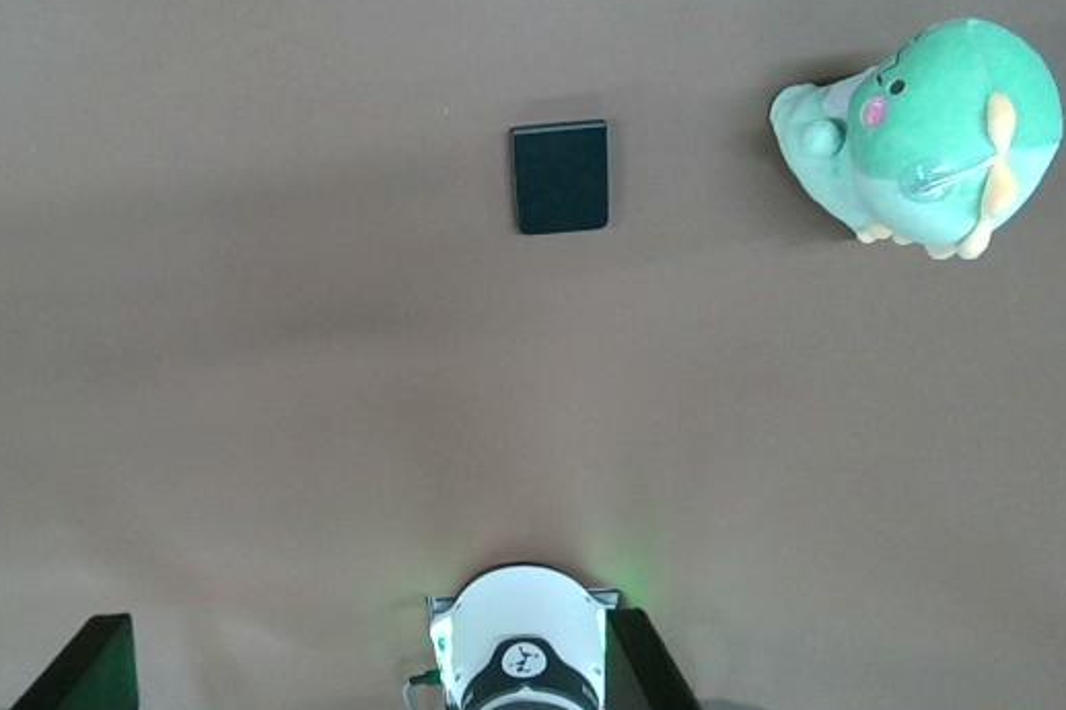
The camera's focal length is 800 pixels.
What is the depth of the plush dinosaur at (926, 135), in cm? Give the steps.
Physical size ≈ 12.4 cm
Opposite edges: (893, 57), (977, 256)
Apparent size = √((977 − 893)² + (256 − 57)²) = 216 px
Depth = focal length × physical size / apparent size = 800 × 12.4 / 216 = 45.9 cm
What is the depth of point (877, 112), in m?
0.453
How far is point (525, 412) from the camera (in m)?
0.705
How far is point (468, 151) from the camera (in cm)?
62.1
